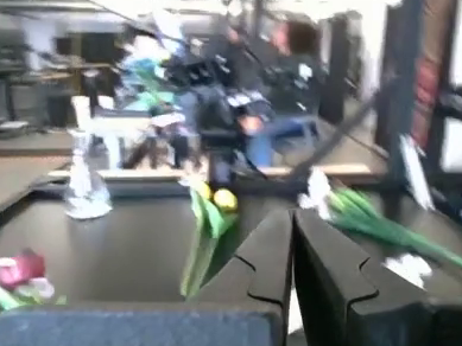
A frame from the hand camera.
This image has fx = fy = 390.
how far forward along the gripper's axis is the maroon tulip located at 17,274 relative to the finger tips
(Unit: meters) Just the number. 0.239
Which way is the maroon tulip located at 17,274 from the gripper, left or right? left
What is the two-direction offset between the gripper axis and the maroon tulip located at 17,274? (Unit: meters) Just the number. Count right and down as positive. (-0.265, 0.194)
